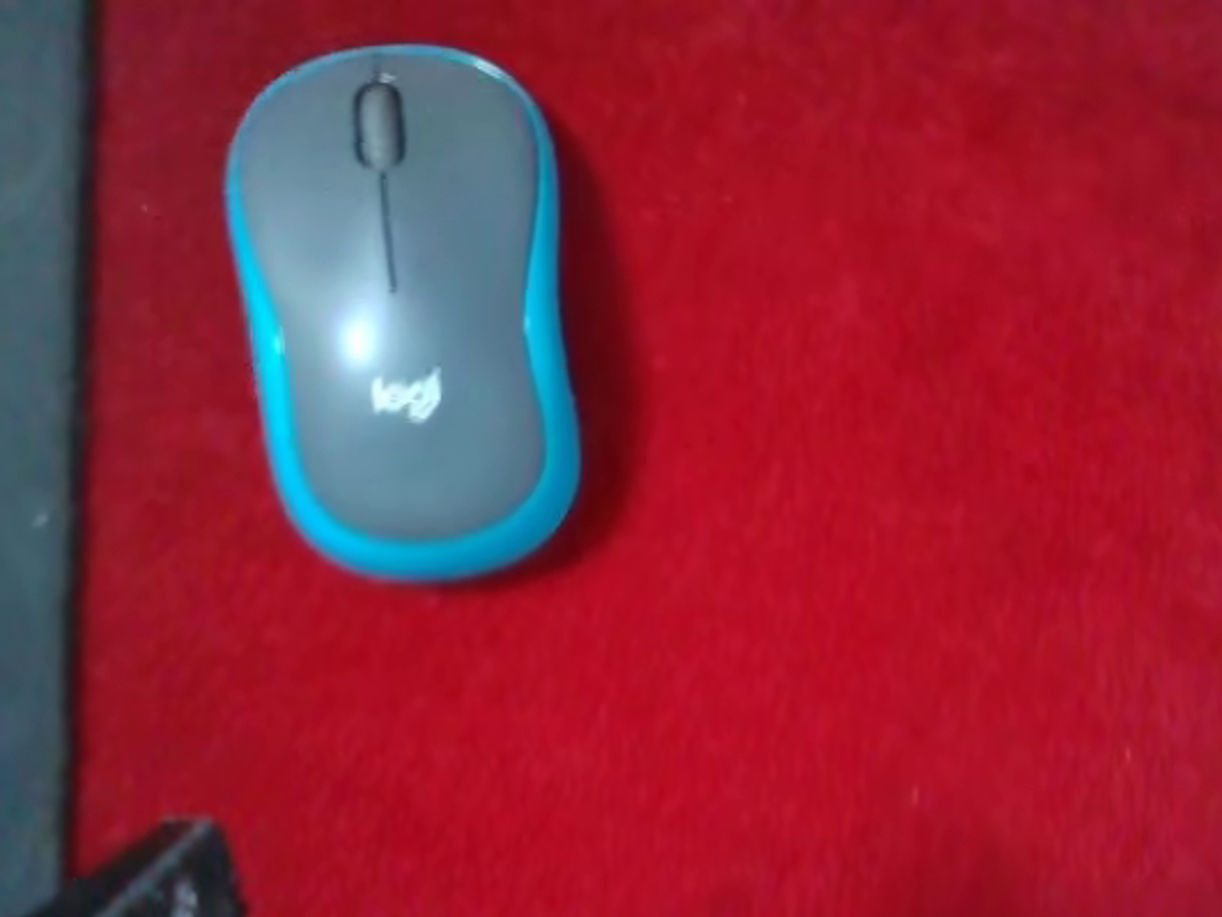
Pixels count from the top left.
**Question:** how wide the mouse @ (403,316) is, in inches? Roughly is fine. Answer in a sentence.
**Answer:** The width of the mouse @ (403,316) is 2 inches.

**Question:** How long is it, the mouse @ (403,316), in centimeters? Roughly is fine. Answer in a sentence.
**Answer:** Based on the photo, the length of the mouse @ (403,316) is estimated at 9 centimeters.

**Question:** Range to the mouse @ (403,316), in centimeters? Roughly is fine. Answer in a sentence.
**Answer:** The mouse @ (403,316) lies at roughly 24 centimeters from the camera.

